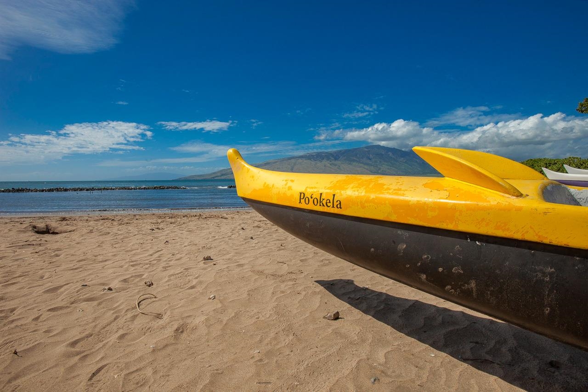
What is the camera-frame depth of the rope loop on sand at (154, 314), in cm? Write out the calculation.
Opposite edges: (137, 297), (162, 318)
Real size across the view ≈ 30.7 cm
Size in the image = √((162 − 137)² + (318 − 297)²) = 33 px
Focal length ≈ 300 px
Distance from the camera = focal length × real size / size in the image = 300 × 30.7 / 33 = 279.1 cm
